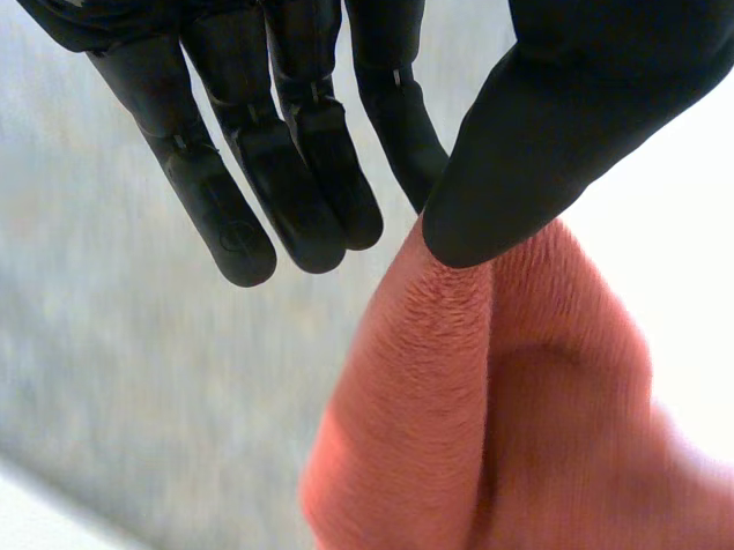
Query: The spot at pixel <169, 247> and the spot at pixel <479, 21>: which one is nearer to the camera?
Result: The nearer one is the spot at pixel <169, 247>.
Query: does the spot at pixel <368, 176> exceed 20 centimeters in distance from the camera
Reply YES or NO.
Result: YES
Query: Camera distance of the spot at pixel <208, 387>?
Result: About 43.8 centimeters from the camera.
